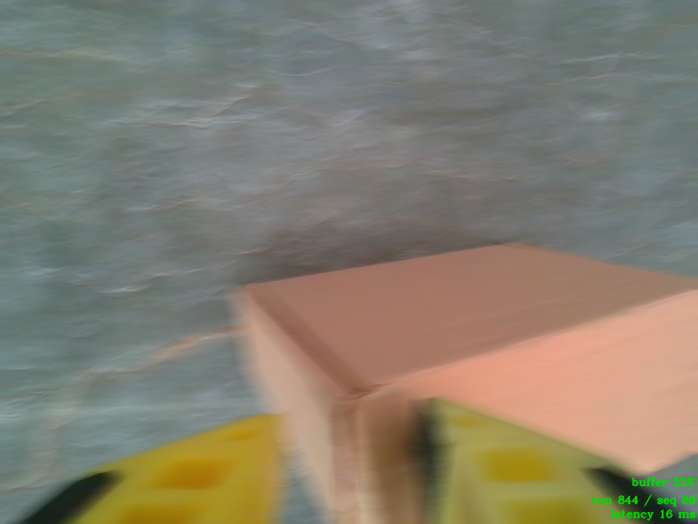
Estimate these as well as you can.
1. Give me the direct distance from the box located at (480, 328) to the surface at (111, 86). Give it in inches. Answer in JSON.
{"value_in": 5.7}
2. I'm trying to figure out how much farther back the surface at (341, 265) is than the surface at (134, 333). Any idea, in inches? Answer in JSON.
{"value_in": 1.3}
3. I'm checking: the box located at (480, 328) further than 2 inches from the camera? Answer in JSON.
{"value": true}
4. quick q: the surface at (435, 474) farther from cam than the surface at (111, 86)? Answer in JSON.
{"value": false}
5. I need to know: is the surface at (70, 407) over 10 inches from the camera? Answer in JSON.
{"value": false}
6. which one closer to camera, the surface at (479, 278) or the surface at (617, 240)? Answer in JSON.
{"value": "surface at (479, 278)"}
